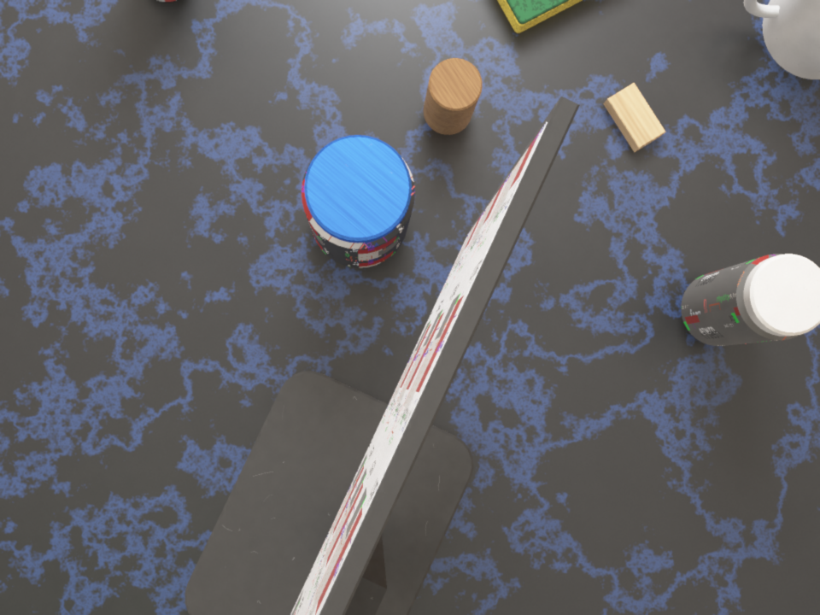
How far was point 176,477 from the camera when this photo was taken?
0.764 m

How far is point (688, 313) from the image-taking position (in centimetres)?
77.1

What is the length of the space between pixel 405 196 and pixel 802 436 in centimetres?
40.3

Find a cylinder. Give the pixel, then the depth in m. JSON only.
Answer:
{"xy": [452, 96], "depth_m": 0.723}

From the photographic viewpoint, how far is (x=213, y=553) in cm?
75.1

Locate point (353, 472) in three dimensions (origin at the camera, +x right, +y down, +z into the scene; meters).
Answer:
(-0.046, 0.133, 0.761)

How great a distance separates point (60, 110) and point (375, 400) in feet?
1.158

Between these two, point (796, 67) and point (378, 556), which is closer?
point (378, 556)

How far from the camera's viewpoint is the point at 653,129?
78.8 cm

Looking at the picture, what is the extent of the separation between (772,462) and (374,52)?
477 mm

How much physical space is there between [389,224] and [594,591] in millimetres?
354

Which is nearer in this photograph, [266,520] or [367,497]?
[367,497]

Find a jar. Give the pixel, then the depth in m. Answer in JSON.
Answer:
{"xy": [358, 200], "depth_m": 0.649}

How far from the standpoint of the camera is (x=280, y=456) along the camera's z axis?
760mm

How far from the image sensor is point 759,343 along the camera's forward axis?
2.606 ft

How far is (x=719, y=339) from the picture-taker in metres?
0.744

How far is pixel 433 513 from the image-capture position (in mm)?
762

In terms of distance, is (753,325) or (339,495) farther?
(339,495)

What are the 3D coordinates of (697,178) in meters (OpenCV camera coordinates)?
(0.243, -0.109, 0.803)
